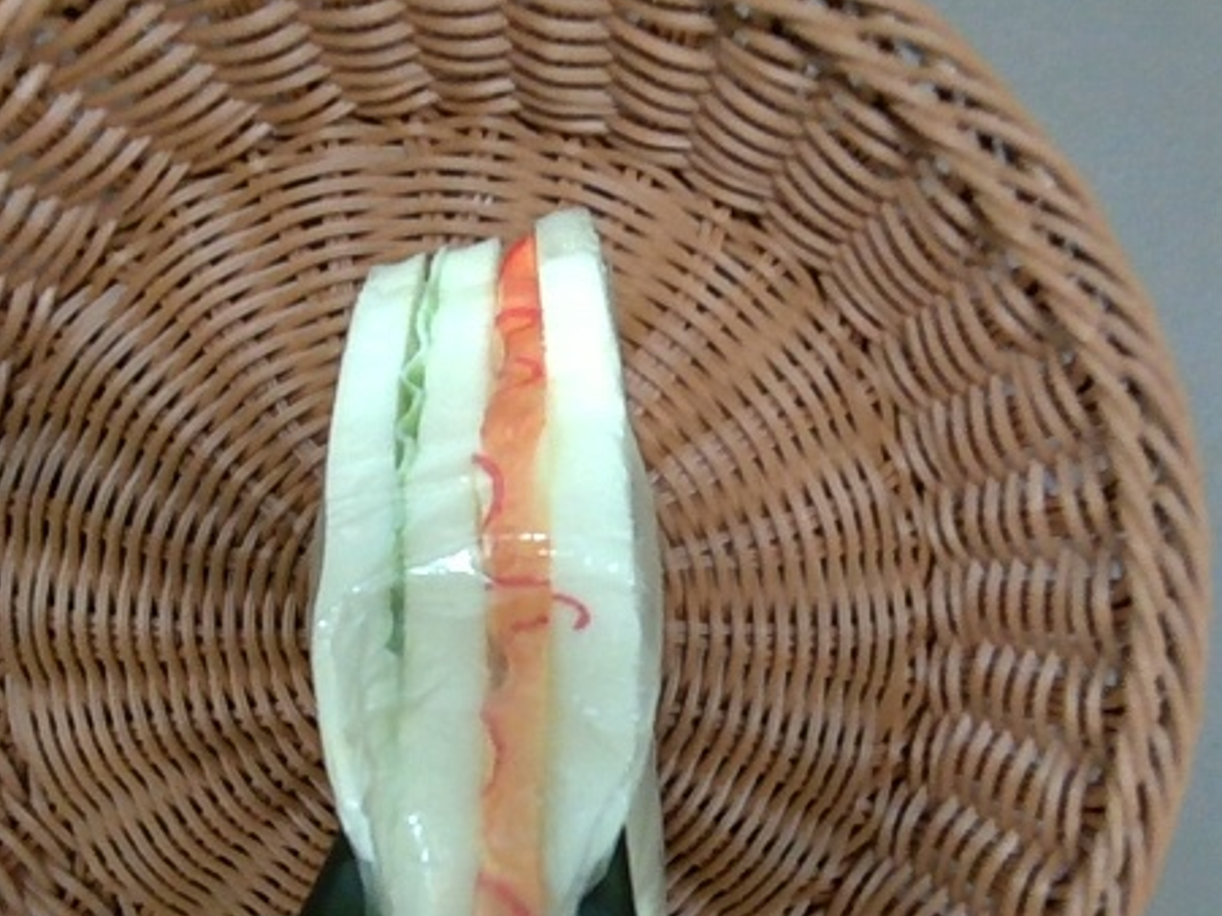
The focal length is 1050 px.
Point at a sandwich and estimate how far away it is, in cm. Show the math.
Pixel: (483, 659)
Opposite edges: (315, 693), (657, 693)
Size in pixels = 657 - 315 = 342 px
Physical size: about 4.7 cm
Distance = focal length * physical size / size in pixels = 1050 * 4.7 / 342 = 14.4 cm
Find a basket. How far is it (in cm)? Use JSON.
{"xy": [17, 554], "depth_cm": 23.9}
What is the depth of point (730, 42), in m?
0.19
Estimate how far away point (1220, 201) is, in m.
0.24
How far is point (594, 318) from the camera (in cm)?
16.2
